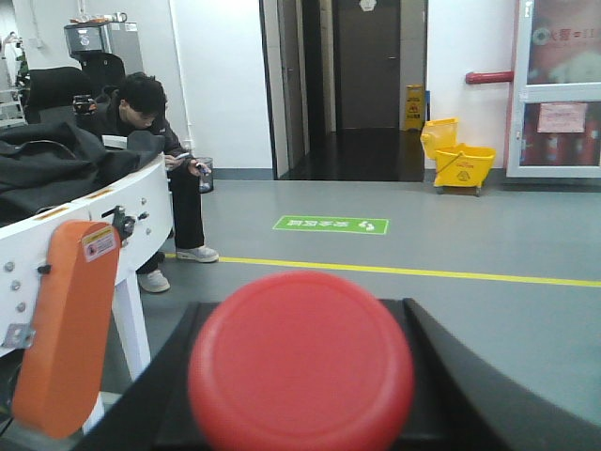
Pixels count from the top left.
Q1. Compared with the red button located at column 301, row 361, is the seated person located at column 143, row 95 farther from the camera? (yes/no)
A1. Yes

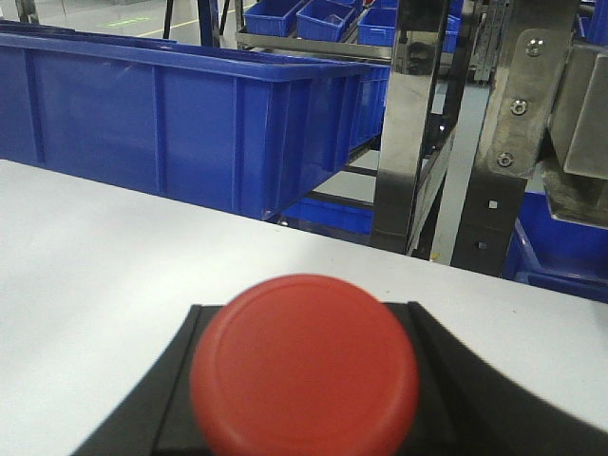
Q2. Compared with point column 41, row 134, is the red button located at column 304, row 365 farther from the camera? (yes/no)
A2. No

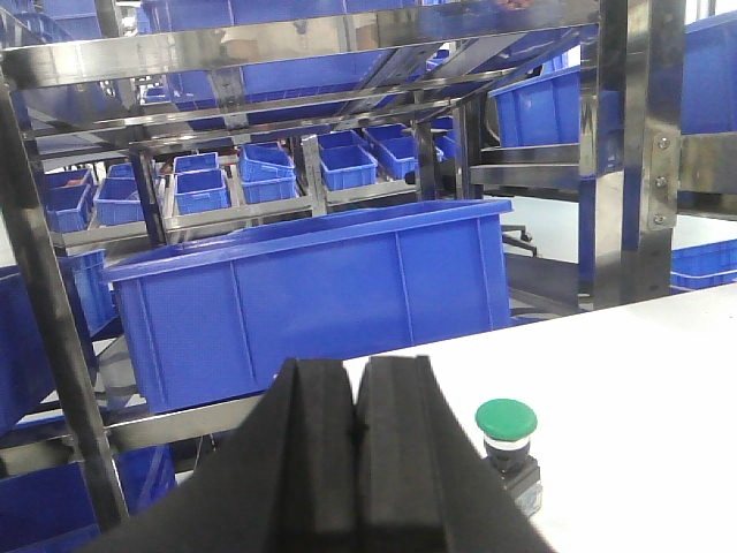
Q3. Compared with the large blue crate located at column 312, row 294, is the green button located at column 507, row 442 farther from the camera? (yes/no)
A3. No

